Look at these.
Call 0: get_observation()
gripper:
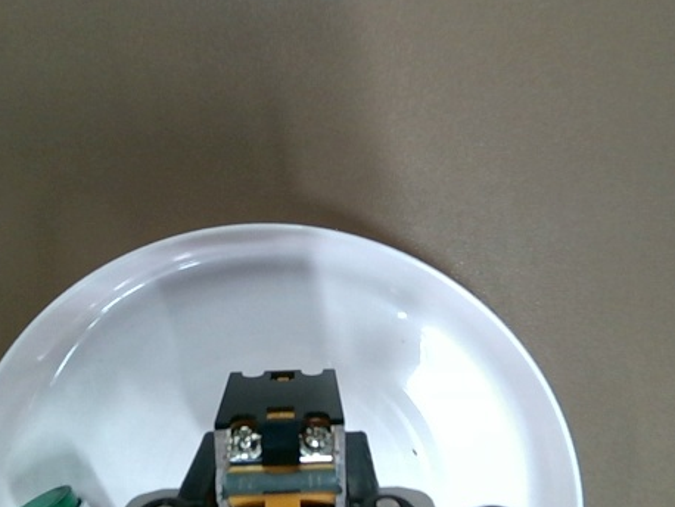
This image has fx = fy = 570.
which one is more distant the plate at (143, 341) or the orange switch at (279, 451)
the plate
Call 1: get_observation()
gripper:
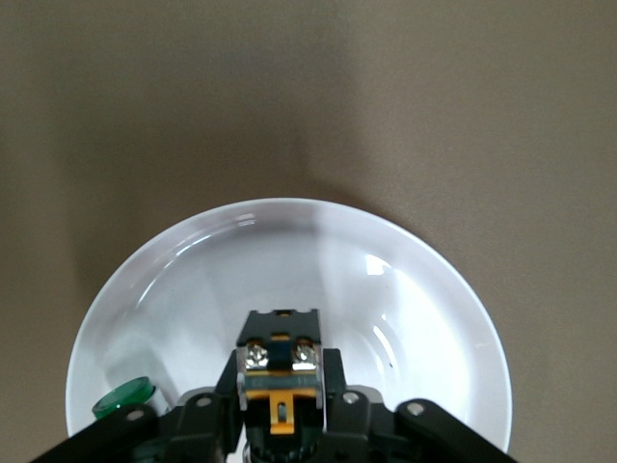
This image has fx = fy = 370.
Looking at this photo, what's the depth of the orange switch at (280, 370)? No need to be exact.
123 millimetres
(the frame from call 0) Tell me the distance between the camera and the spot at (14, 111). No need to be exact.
169 millimetres
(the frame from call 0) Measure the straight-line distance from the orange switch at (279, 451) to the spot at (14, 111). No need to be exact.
130 millimetres
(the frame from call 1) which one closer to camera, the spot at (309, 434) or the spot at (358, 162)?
the spot at (309, 434)
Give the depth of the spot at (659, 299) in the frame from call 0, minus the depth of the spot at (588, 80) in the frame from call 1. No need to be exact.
29 millimetres
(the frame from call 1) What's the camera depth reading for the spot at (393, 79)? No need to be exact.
155 millimetres
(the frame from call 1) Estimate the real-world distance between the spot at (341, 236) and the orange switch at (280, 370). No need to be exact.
59 millimetres
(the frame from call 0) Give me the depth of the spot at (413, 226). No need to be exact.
177 millimetres
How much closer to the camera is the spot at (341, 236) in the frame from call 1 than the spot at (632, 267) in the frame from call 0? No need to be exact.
28 millimetres
